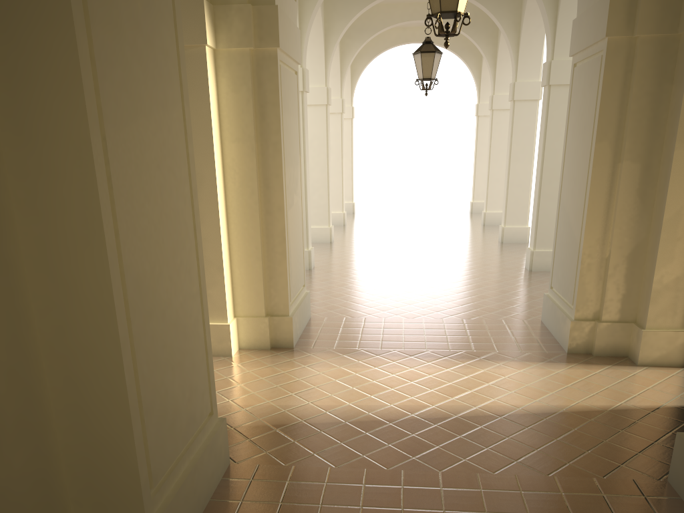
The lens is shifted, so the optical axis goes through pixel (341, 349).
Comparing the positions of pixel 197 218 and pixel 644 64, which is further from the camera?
pixel 644 64

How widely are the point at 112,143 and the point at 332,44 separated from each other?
535 inches

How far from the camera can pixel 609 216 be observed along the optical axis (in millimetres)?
6856

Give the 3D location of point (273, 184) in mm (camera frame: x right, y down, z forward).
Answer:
(-834, -2019, 7122)

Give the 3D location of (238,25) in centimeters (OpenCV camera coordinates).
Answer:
(-115, -359, 647)

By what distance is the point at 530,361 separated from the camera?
7.12 metres

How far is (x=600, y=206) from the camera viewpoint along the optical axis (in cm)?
683

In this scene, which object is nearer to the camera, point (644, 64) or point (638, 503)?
point (638, 503)

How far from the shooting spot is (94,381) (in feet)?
10.3

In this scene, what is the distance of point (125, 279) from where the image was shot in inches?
122

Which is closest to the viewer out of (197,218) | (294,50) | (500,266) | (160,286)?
(160,286)

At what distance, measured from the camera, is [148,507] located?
11.3 feet

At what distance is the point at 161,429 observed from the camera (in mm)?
3613

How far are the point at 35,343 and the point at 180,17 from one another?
2300 mm

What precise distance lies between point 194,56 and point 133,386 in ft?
15.3

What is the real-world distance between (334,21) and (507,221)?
6.73 metres

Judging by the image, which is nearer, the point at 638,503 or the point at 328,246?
the point at 638,503

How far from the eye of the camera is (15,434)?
2928mm

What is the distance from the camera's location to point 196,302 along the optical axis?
13.7 feet

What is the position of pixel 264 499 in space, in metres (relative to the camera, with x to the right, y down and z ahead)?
(-0.58, 1.13, 4.39)

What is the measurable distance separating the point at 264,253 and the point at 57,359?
4506 mm

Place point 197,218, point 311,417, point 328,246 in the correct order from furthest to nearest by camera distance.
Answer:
point 328,246
point 311,417
point 197,218

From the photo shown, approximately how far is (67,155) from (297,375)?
428 cm
